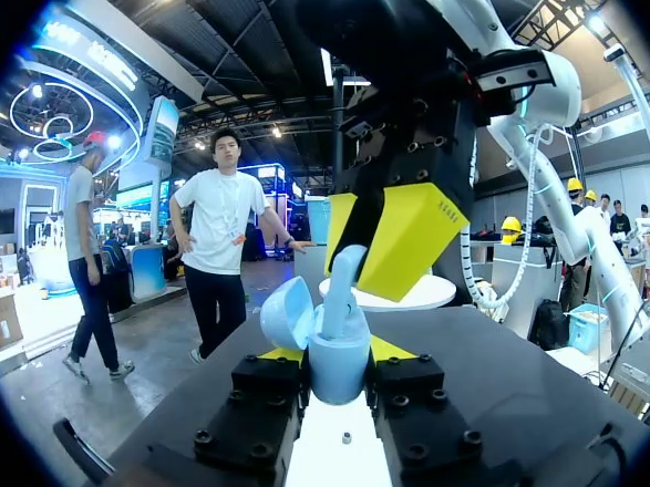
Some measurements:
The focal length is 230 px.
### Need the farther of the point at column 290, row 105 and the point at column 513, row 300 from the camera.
The point at column 290, row 105

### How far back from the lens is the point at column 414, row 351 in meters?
0.40 m

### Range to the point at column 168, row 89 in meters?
2.44 m

